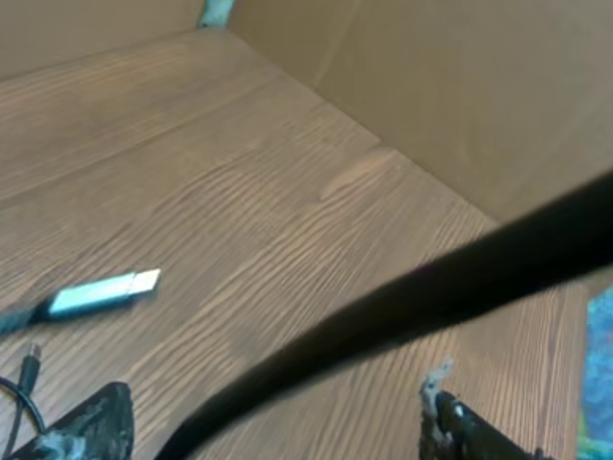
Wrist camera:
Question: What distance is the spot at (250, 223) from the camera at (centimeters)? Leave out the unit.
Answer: 62.8

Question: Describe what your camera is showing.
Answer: A wood-grain surface with cable connectors lying at the left, a blurry black band crossing the view up close, and tan panels around the back edge.

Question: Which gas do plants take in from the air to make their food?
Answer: Carbon dioxide

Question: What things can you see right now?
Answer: I can see a wooden surface, a cable with a light-coloured connector, a thin black cable with a small plug, a thick black cable or strap up close, and a tan panel behind.

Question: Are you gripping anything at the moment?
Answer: No, nothing can be seen between your gripper's fingers.

